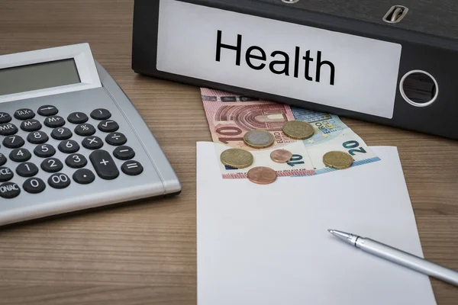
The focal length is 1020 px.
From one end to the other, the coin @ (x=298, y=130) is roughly 23 millimeters.
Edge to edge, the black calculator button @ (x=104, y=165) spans 14 millimeters.
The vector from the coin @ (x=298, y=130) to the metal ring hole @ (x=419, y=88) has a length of 95 millimeters.
